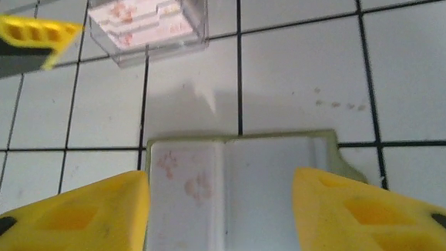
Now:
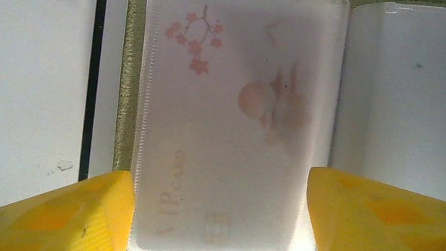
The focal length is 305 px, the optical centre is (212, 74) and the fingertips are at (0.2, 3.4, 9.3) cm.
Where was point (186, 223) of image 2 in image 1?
[169, 249]
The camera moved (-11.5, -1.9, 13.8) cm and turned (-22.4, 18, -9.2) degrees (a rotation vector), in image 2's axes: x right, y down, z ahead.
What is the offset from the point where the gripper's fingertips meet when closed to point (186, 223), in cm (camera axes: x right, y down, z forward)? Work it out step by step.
Match in image 1: (169, 249)
Lens distortion: small
Without the rotation = (169, 249) rotated by (22.4, -18, 9.2) degrees = (57, 107)
Disparity in x = 57 - 186 = -129 px
Pixels from centre = 57 - 212 = -155 px
Depth = (focal length * move right - pixels from centre * move ahead) / disparity = (305 * (-11.5) - (-155) * 13.8) / (-129) = (-3507.5 - (-2139)) / (-129) = -1368.5 / (-129) = 10.6 cm
Right of the camera = (x - centre x) * depth / focal length = (186 - 212) * 10.6 / 305 = -0.9 cm
Down from the camera = (y - centre y) * depth / focal length = (223 - 74) * 10.6 / 305 = 5.2 cm
From the fingertips = (right, down, depth) - fingertips = (-0.9, 5.2, 10.6) - (0.2, 3.4, 9.3) = (-1.1, 1.8, 1.3) cm
Between the fingers? no
